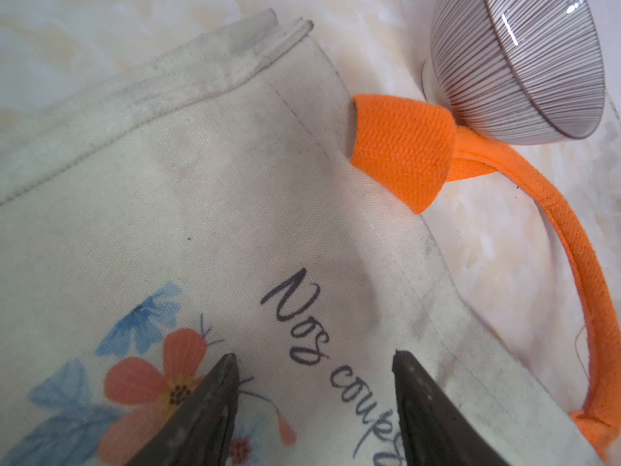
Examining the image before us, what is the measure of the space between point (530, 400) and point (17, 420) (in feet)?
0.664

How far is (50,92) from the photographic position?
82 mm

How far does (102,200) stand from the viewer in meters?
0.080

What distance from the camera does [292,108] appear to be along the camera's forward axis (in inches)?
4.23

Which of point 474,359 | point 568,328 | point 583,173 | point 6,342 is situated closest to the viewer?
point 6,342

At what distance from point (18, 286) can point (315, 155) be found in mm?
100

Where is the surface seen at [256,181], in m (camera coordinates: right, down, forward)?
(-0.020, -0.018, 0.099)

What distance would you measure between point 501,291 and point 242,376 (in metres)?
0.177

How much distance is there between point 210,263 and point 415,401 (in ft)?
0.246

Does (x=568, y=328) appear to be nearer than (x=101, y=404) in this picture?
No

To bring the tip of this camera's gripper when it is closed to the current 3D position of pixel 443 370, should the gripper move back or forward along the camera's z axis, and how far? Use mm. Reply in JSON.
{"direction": "forward", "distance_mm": 28}

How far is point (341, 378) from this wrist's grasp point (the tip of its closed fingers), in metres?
0.016

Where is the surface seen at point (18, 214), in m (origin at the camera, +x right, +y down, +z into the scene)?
(-0.081, -0.005, 0.073)

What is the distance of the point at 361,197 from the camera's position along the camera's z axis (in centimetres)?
11.4

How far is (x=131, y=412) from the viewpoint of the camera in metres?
0.081

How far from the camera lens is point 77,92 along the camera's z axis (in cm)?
8.3

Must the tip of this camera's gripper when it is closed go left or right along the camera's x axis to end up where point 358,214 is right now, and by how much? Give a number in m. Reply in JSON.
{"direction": "right", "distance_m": 0.019}

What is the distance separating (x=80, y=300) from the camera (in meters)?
0.077

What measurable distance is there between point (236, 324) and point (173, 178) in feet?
0.169

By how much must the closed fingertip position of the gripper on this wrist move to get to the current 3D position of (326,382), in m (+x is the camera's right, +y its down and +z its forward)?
(0.005, 0.007, 0.006)

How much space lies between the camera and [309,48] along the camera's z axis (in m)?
0.113

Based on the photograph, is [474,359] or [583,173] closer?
[474,359]

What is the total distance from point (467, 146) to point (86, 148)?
0.170 m

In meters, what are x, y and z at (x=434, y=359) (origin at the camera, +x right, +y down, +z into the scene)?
(0.058, 0.056, 0.124)

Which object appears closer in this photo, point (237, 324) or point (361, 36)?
point (237, 324)

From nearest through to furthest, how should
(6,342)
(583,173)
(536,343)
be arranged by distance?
1. (6,342)
2. (536,343)
3. (583,173)

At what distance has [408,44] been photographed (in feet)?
0.525
